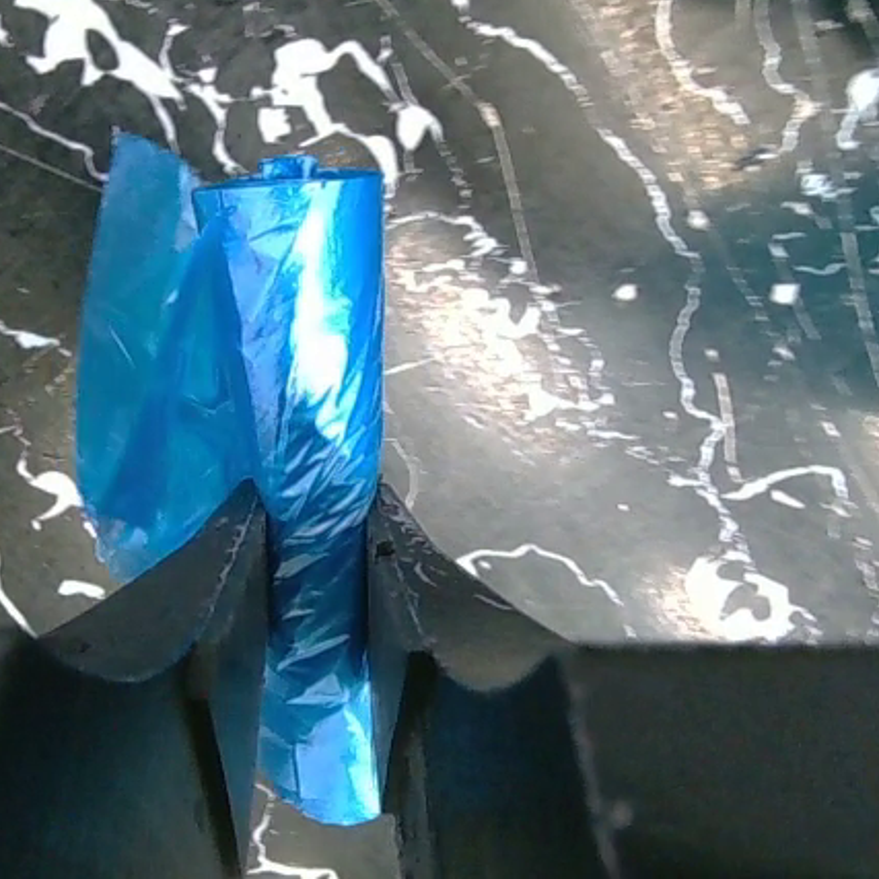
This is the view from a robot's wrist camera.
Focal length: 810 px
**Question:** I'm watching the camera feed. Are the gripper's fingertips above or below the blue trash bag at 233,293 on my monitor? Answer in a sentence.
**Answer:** The gripper's fingertips appear below the blue trash bag at 233,293 in the picture.

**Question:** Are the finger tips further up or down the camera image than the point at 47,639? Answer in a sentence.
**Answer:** In the camera image, the finger tips appear further up.

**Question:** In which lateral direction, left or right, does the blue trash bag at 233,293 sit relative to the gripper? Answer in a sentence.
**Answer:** To center on the blue trash bag at 233,293, the arm must translate left.

